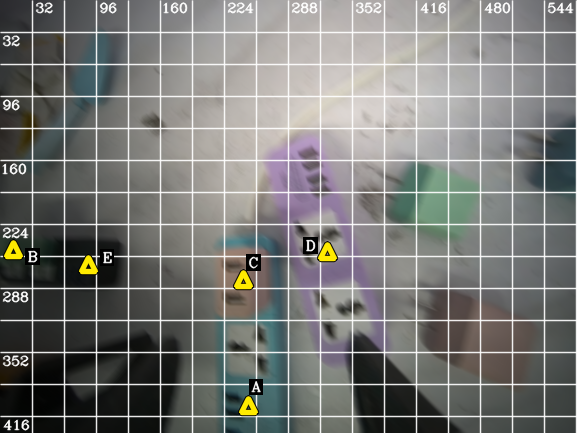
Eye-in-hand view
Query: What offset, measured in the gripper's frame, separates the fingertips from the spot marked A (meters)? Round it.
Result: 0.01 m to the left, 0.11 m down and 0.04 m forward
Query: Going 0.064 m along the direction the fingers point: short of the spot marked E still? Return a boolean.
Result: true
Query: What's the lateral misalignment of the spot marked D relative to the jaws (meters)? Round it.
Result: 0.05 m to the right
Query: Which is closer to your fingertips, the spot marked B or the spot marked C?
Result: the spot marked C
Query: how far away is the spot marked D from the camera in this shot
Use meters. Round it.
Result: 0.18 m
